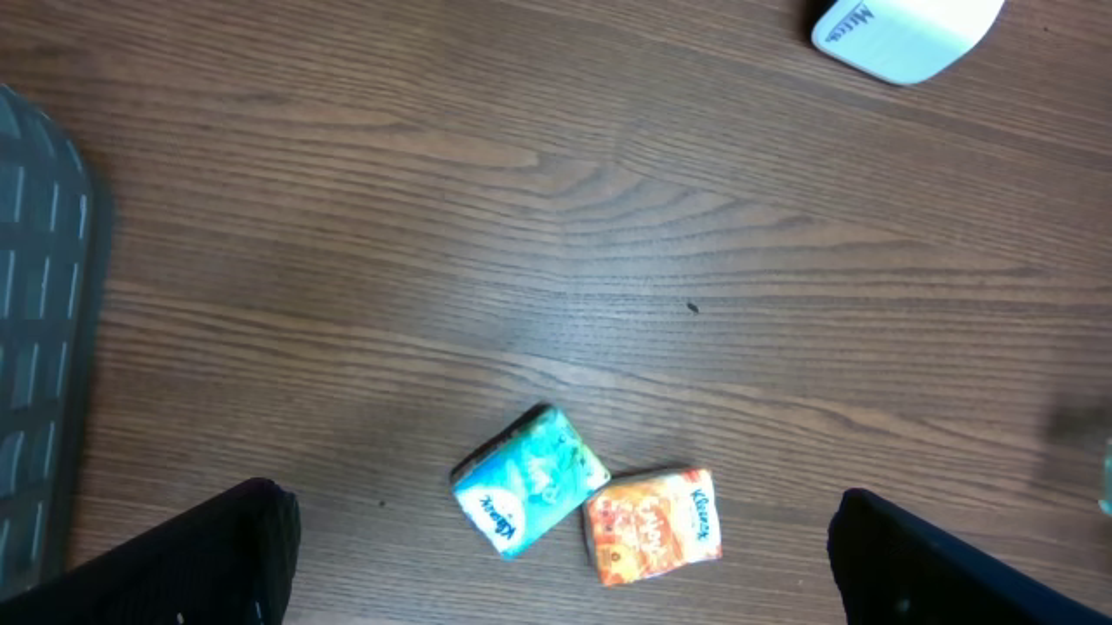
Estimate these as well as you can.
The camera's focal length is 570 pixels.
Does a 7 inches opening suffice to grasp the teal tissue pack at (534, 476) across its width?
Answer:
yep
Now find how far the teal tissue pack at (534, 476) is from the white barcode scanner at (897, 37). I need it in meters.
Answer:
0.343 meters
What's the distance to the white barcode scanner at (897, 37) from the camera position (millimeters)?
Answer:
343 millimeters
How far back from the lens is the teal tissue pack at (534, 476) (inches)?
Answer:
12.2 inches
